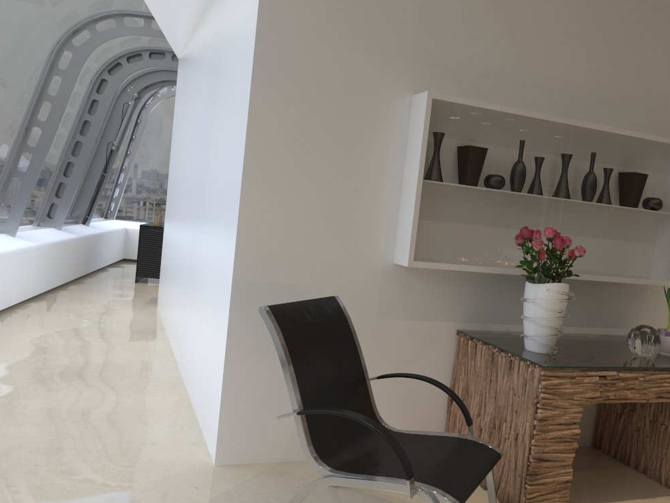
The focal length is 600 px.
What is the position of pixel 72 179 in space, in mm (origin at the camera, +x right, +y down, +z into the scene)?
(-3499, -965, 8013)

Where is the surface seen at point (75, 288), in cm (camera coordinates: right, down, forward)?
(-339, 48, 783)

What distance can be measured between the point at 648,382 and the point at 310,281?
5.89 ft

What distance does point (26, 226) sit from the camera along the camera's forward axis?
768 cm

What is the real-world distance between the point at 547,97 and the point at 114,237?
8.41 meters

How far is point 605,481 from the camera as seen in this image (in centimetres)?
342

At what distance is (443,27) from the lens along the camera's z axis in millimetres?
3293

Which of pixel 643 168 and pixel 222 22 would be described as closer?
pixel 643 168

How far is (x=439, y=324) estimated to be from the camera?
11.4 ft

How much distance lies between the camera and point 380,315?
334cm

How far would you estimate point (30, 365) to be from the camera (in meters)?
4.41

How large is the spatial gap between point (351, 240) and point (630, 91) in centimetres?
209

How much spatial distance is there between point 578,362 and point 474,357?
1.84 ft

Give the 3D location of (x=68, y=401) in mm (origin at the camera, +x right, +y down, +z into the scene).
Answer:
(-1674, 943, 3773)

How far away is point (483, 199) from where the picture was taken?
3298 millimetres

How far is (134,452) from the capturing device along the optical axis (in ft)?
10.3

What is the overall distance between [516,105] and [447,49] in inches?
21.6

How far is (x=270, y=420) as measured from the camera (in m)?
3.18

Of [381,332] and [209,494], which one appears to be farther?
[381,332]

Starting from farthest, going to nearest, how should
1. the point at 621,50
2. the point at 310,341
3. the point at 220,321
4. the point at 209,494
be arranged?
the point at 621,50, the point at 220,321, the point at 209,494, the point at 310,341

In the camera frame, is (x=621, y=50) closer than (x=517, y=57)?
No

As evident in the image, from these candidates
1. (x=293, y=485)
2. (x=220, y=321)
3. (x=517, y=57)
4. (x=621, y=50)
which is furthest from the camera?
(x=621, y=50)

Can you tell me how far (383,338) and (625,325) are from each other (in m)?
1.77
